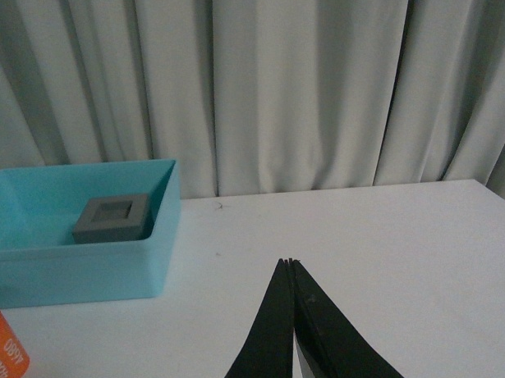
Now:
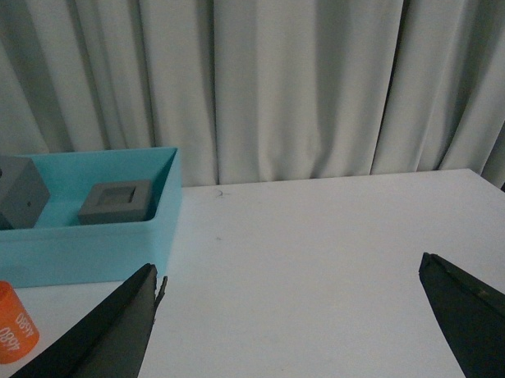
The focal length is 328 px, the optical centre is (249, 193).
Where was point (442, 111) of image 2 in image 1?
[446, 120]
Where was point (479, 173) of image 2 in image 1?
[485, 184]
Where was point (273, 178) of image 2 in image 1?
[274, 189]
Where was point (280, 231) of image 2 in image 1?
[281, 246]
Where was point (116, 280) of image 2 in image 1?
[112, 299]
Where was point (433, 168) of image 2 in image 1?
[438, 179]
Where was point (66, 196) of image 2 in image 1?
[62, 209]
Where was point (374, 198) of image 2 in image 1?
[377, 210]
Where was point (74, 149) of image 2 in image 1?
[70, 161]
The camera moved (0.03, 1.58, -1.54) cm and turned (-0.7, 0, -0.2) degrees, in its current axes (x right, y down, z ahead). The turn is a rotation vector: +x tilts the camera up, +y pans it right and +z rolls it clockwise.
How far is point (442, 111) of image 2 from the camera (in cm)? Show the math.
In image 1: (446, 120)
Lens distortion: small
Corrected for the turn = (446, 120) rotated by (0.7, 0, 0.2) degrees = (447, 116)
Parallax in x = 447 − 442 = 5 px, too small to triangulate
Estimated depth ≈ 63.2 cm
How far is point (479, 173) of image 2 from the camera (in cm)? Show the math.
In image 1: (485, 184)
Lens distortion: small
Corrected for the turn = (485, 184) rotated by (0.7, 0, 0.2) degrees = (485, 181)
Parallax in y = 181 − 173 = 8 px, too small to triangulate
Estimated depth ≈ 70.8 cm
